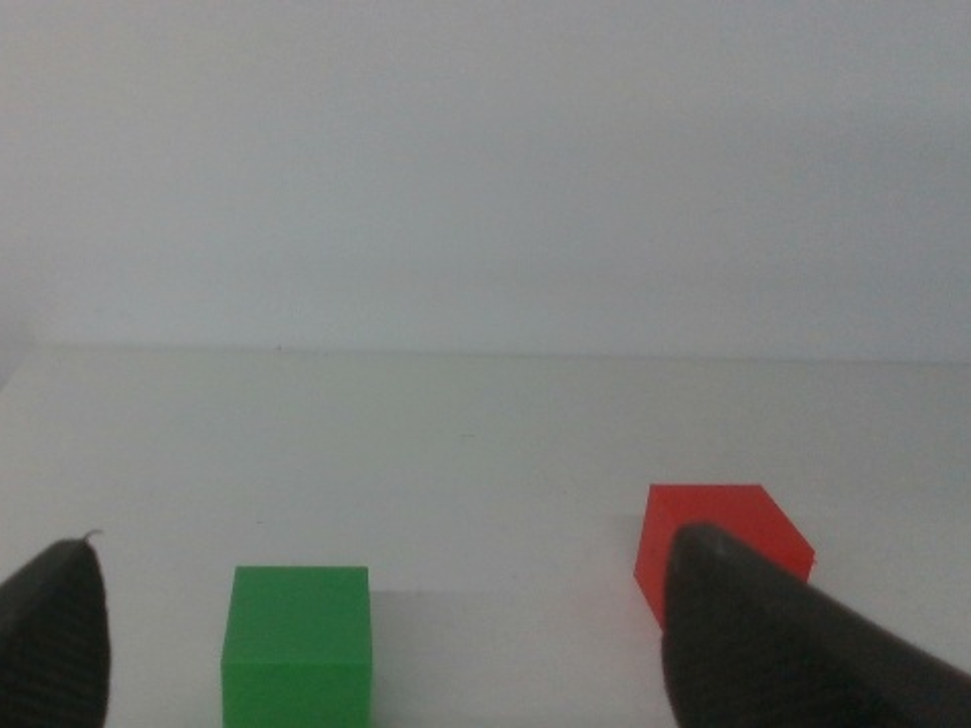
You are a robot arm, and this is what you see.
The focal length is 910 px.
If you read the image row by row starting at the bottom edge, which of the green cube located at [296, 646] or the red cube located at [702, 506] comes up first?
the green cube
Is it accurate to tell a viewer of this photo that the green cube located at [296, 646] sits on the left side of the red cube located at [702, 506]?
yes
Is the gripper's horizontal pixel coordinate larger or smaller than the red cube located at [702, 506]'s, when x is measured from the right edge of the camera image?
larger
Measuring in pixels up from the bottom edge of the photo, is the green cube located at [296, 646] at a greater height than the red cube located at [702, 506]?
no
